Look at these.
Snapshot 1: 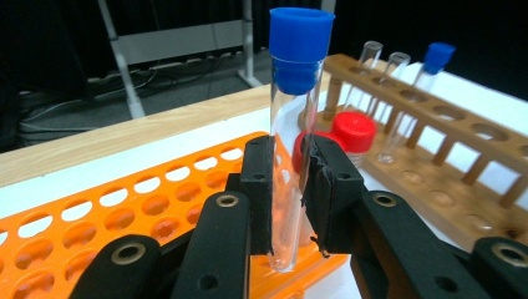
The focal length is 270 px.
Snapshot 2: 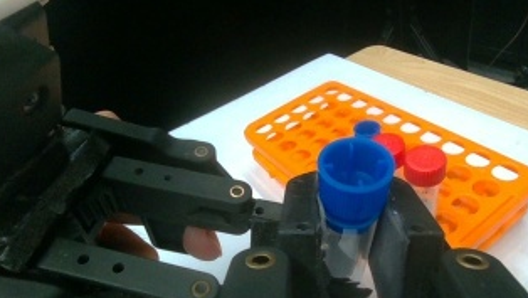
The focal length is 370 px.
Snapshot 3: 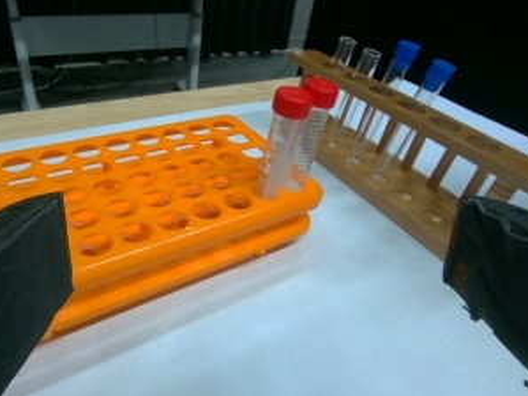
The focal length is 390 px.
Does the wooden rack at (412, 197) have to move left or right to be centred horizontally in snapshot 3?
left
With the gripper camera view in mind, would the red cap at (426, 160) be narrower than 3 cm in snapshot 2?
yes
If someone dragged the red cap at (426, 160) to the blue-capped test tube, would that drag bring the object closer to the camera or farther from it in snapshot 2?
closer
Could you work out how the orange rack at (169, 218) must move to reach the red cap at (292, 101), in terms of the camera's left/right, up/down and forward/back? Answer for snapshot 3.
right 6.7 cm / up 6.2 cm / back 2.4 cm
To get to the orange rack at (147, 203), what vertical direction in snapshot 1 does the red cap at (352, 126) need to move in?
down
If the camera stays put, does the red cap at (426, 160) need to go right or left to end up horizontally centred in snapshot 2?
left
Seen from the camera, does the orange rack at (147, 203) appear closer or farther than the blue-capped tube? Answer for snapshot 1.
farther
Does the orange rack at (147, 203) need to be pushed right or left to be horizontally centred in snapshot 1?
right
